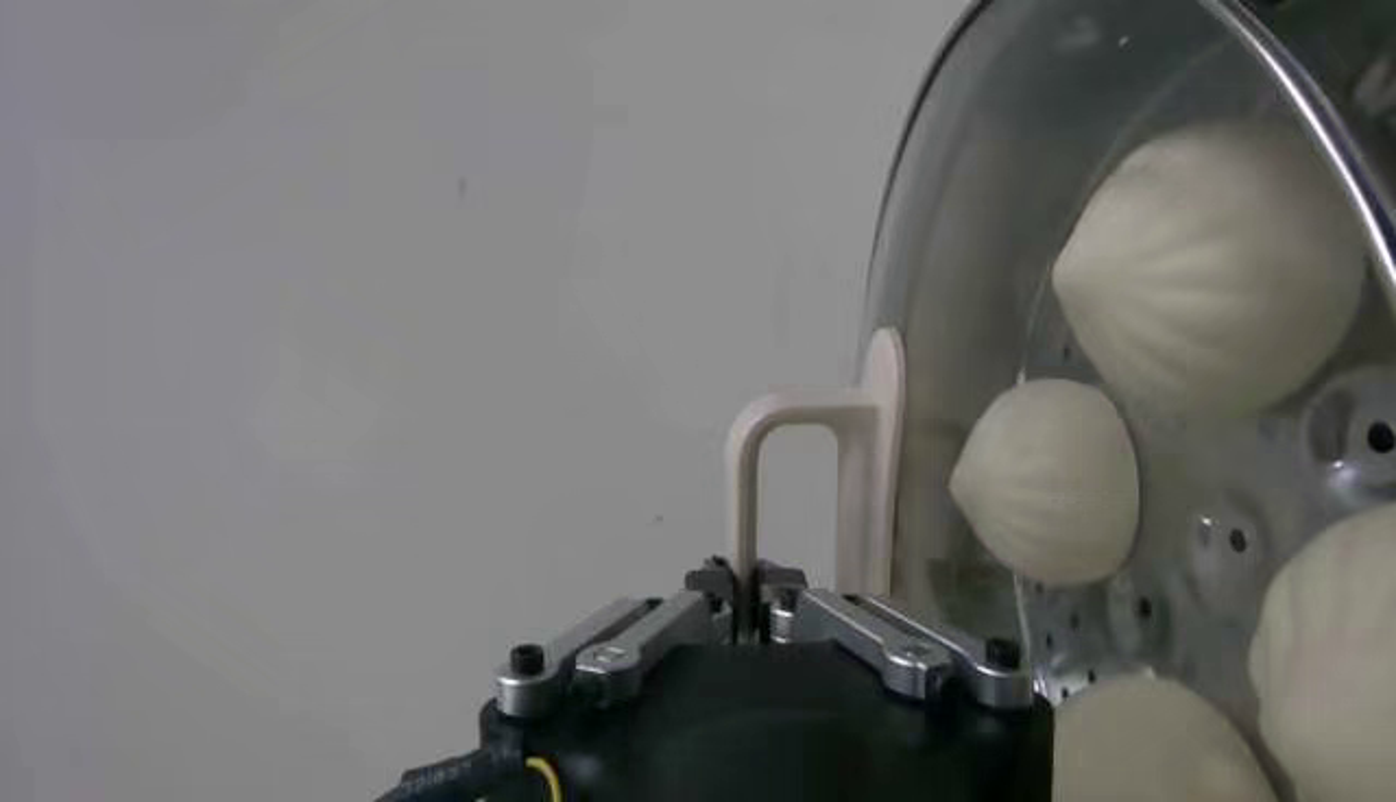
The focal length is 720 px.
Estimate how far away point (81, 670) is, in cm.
54.0
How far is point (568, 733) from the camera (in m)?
0.14
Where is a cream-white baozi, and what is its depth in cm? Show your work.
Pixel: (1043, 480)
Edge pixels: (1043, 380), (1043, 580)
Size in pixels = 580 - 380 = 200 px
Physical size: about 7.3 cm
Depth = focal length * physical size / size in pixels = 720 * 7.3 / 200 = 26.3 cm
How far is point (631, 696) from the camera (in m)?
0.16
